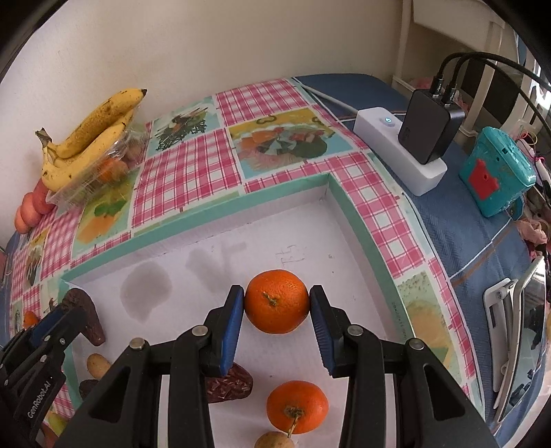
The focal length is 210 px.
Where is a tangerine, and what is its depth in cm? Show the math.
Position in the image: (276, 296)
Edges: (276, 269), (276, 333)
Span in pixels = 333 - 269 = 64 px
Actual span ~ 3.6 cm
Distance from the camera = focal length * actual span / span in pixels = 210 * 3.6 / 64 = 11.8 cm
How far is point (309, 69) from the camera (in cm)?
30.8
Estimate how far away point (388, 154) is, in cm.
18.6
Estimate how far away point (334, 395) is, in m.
0.109
